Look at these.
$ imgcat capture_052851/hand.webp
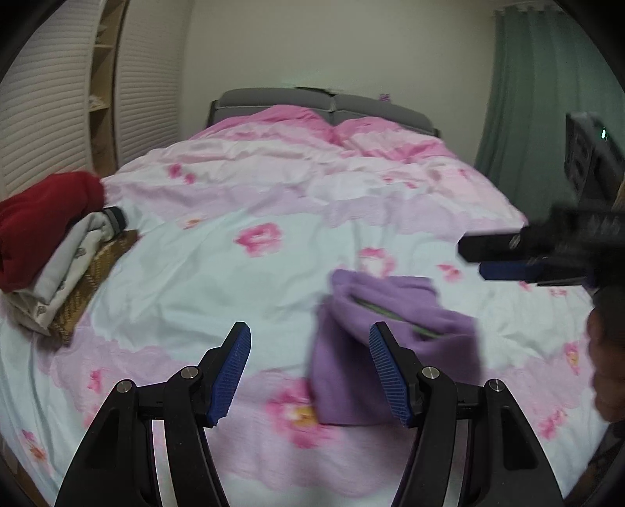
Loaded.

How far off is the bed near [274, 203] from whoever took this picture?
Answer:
43.5 cm
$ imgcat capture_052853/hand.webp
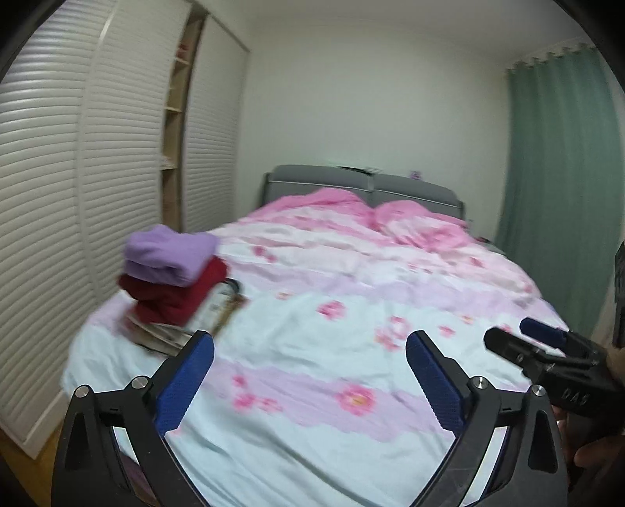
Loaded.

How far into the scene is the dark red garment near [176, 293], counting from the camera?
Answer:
37.7 cm
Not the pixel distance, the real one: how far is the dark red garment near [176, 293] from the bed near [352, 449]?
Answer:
39.2 cm
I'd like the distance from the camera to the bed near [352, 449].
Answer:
28.4 cm
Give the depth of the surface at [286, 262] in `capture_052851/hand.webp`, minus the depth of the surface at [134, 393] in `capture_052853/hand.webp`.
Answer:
26.7 cm
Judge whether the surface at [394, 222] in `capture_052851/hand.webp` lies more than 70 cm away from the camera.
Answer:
no
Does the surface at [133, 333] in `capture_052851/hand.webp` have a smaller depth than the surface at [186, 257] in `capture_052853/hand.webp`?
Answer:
yes
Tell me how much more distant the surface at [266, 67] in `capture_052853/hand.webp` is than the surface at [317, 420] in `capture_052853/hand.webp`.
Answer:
153.2 cm
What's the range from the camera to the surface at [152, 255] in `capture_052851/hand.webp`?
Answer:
31.8 cm
